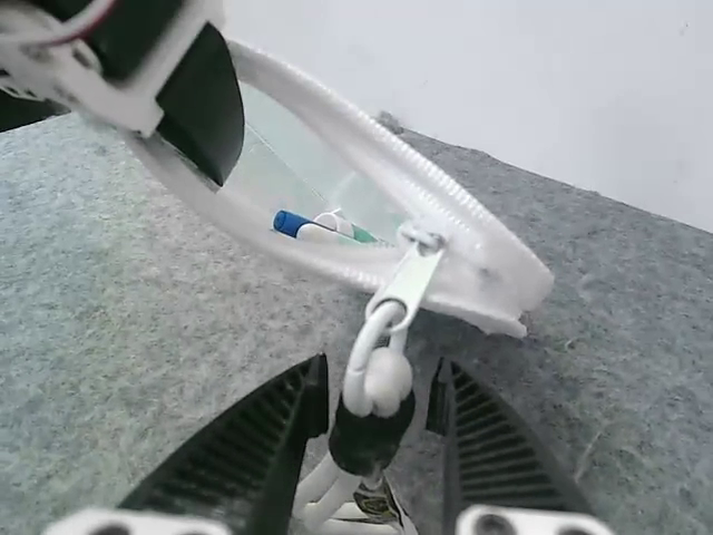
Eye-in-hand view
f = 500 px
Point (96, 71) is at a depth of 102 mm.
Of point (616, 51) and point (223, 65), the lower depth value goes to point (223, 65).
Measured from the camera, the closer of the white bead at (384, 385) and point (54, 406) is the white bead at (384, 385).
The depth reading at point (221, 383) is 256 mm.
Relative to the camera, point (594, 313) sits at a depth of 299 mm.
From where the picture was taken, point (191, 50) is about 118 mm away.
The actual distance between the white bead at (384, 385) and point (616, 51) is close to 337 mm.
